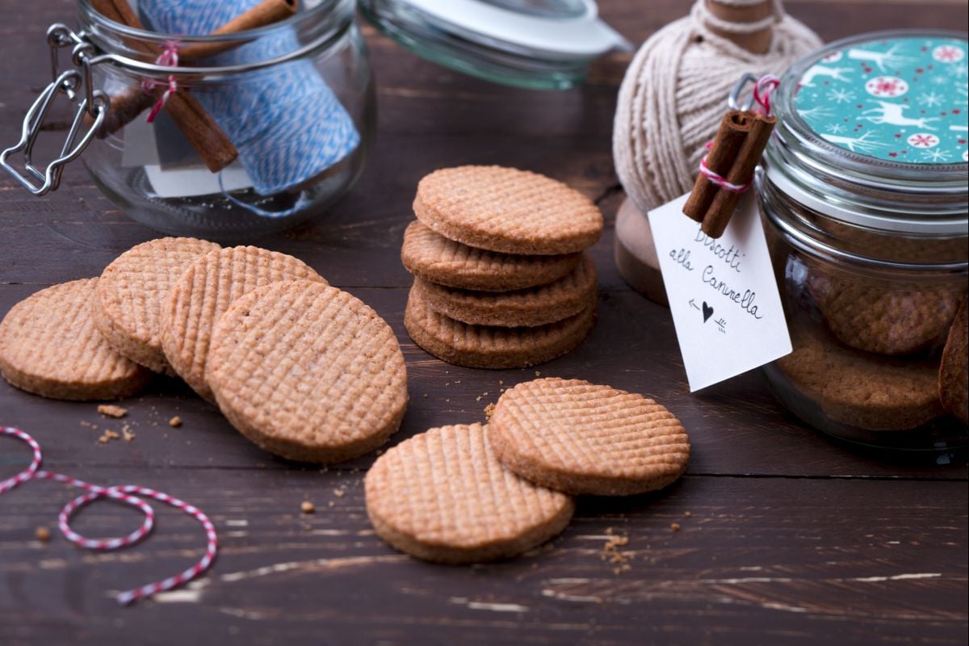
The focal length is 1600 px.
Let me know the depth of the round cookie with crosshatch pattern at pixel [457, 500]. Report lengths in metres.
0.503 m
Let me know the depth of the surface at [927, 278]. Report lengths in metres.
0.519 m
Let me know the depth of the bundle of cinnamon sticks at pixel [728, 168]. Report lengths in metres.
0.539 m
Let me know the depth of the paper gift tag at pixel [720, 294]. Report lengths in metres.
0.557 m
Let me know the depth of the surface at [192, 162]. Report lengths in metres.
0.623 m
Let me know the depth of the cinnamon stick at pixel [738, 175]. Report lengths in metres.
0.534 m
